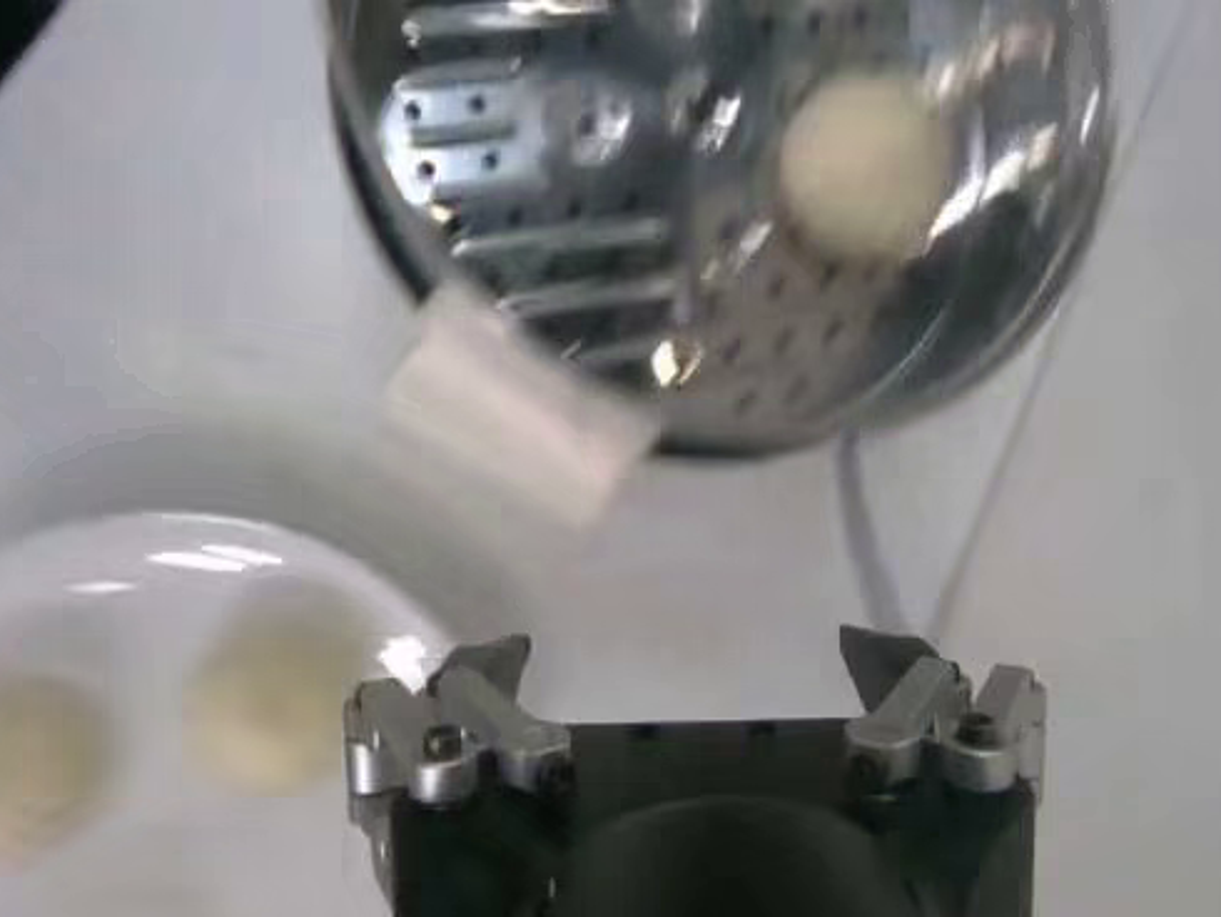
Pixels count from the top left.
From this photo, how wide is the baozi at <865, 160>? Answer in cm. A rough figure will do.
Approximately 7 centimetres
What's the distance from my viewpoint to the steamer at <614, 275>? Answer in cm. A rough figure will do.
Approximately 33 centimetres
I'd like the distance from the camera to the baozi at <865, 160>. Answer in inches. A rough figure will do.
Approximately 13 inches
